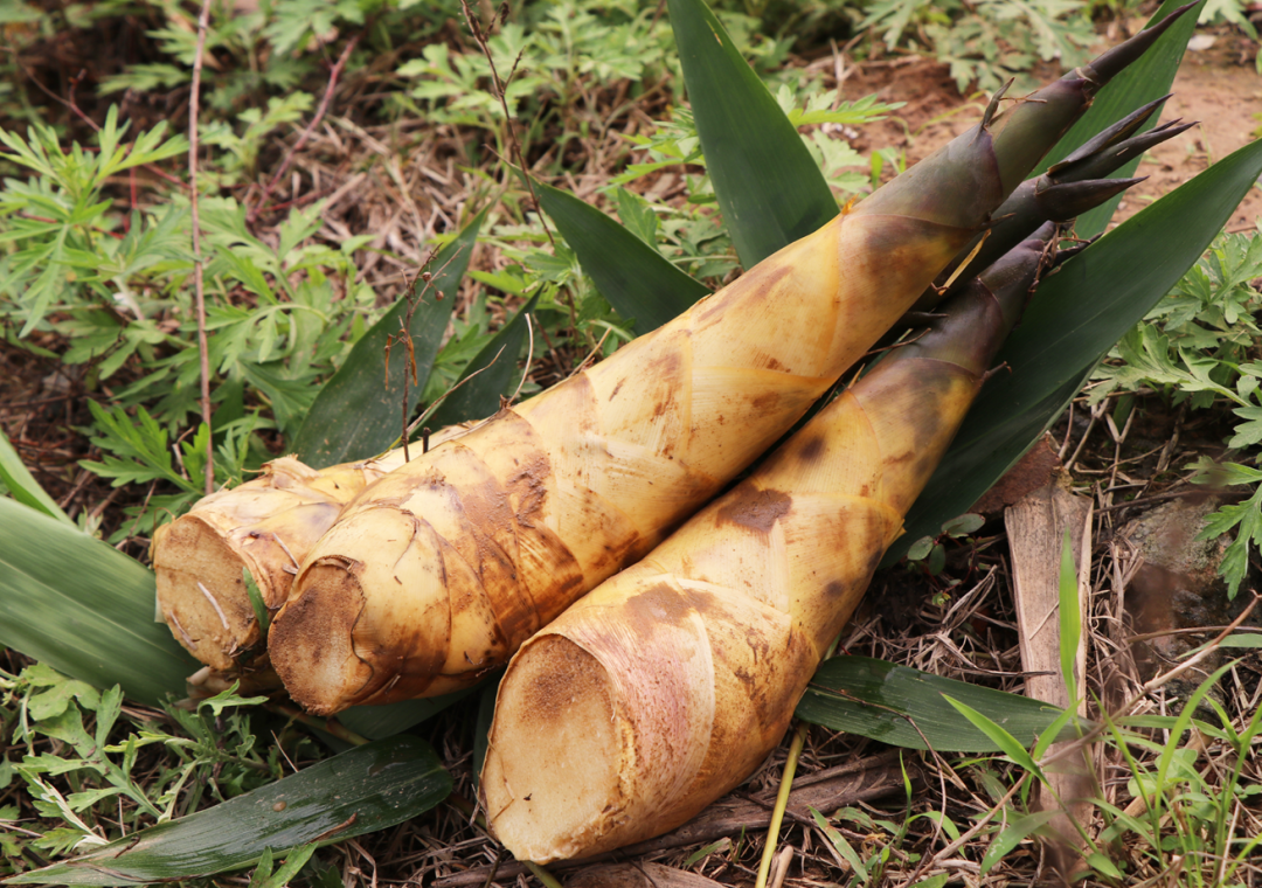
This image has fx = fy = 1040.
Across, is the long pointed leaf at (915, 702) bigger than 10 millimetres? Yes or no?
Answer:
Yes
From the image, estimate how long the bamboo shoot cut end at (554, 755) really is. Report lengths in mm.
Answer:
72 millimetres
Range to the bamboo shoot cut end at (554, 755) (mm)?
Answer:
330 millimetres
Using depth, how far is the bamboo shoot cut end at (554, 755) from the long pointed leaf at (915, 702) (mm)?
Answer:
133 millimetres
